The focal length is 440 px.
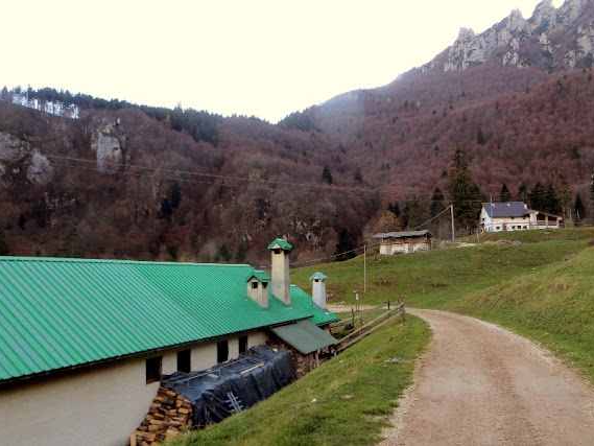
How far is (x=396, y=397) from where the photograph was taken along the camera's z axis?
11.3m

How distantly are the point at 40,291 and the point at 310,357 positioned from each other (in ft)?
46.2

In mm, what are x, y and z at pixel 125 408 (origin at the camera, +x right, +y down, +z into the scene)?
(-5638, 6124, 14349)

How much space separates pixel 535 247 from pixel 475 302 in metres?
31.6

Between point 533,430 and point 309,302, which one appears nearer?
point 533,430

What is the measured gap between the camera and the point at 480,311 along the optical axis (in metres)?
29.6

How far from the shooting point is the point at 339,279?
5980 centimetres

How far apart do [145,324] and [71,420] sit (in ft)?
14.4

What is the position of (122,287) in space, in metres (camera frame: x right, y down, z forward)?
(-7.29, 2.71, 18.21)

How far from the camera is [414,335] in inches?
850

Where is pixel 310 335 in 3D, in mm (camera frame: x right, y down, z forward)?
(789, 6560, 25310)

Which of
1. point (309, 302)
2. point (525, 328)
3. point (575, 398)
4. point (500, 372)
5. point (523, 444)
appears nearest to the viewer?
point (523, 444)

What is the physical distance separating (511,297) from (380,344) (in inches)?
475

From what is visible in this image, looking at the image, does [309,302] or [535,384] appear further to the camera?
[309,302]

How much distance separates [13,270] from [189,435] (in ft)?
29.8

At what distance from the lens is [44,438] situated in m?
11.8

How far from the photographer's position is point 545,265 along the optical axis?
5099 centimetres

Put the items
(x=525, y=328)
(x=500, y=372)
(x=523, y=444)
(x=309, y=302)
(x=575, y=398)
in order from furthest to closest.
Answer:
1. (x=309, y=302)
2. (x=525, y=328)
3. (x=500, y=372)
4. (x=575, y=398)
5. (x=523, y=444)

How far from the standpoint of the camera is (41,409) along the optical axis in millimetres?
11874

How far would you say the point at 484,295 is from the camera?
32794 mm

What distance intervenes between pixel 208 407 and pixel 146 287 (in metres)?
6.58

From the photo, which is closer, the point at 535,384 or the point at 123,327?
the point at 535,384

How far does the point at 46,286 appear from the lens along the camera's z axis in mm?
15237
